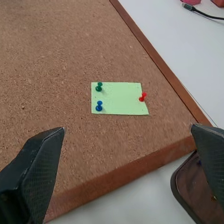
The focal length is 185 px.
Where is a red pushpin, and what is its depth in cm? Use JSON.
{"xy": [141, 97], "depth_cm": 24.5}
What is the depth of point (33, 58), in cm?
24.9
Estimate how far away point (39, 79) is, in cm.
23.4
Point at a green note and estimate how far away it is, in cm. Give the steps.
Position in the image: (120, 99)
Endpoints: (91, 98), (139, 99)
Apparent size = √((139 - 91)² + (99 - 98)²) = 48 px
True size ≈ 6.4 cm
Distance from the camera = focal length × true size / apparent size = 185 × 6.4 / 48 = 24.7 cm
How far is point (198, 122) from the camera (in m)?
0.247
